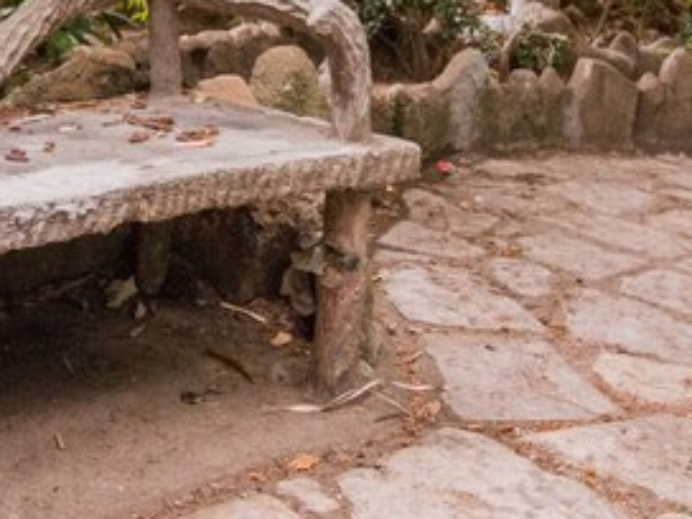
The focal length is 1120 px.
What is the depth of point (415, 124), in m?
4.535
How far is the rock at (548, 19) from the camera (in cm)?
584.0
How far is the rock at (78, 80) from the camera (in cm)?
309.0
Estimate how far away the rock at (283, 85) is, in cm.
350.2
